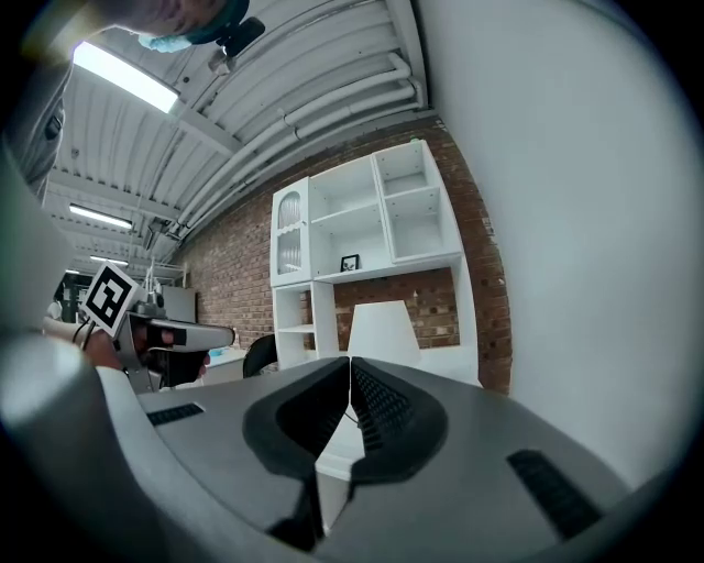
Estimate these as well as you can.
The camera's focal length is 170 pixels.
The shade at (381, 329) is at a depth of forty-three centimetres.
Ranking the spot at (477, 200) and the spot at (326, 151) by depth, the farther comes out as the spot at (326, 151).
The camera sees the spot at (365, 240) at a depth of one hundred centimetres.
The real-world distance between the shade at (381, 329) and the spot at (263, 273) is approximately one hundred thirty-two centimetres.
